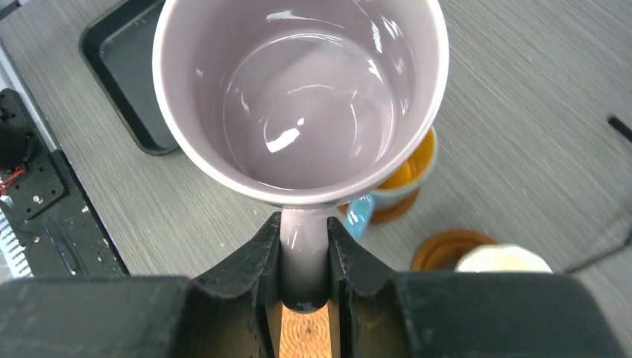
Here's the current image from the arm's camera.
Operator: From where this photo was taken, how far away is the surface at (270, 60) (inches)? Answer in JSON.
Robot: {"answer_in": 5.9}
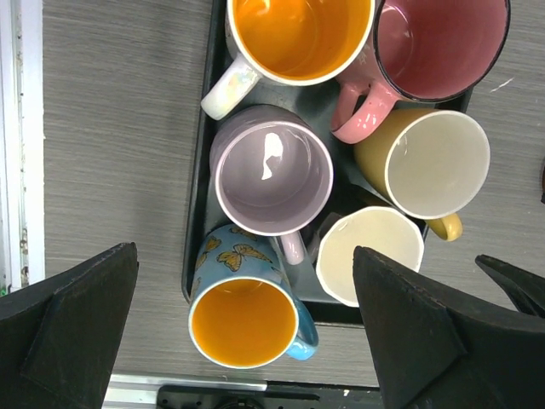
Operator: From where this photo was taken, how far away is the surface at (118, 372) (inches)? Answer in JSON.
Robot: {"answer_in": 16.5}
